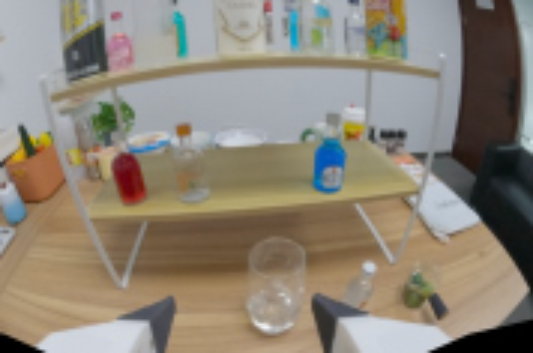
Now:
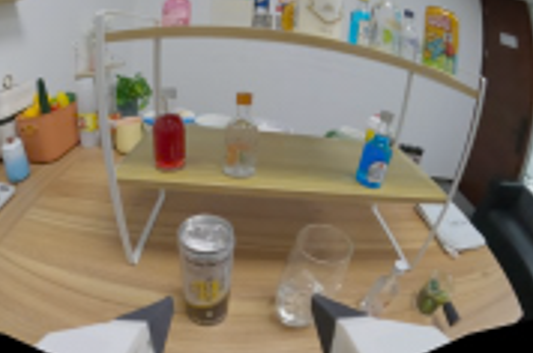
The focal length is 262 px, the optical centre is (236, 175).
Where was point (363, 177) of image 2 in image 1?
[320, 184]
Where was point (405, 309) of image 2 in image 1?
[390, 305]
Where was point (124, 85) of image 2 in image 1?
[107, 112]
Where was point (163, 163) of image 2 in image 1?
[127, 198]
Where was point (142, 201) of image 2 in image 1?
[128, 229]
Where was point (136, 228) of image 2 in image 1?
[124, 255]
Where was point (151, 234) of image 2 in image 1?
[137, 259]
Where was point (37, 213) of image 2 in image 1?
[37, 252]
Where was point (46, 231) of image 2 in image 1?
[46, 267]
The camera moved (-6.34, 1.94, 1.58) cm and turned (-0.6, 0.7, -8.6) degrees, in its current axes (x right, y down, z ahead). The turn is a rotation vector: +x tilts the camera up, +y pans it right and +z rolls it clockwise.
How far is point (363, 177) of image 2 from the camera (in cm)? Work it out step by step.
Same point in image 1: (320, 184)
Lens distortion: too large to triangulate
Estimated depth ≈ 30.9 cm
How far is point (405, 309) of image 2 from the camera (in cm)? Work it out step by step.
Same point in image 1: (390, 305)
Lens distortion: too large to triangulate
Estimated depth ≈ 30.2 cm
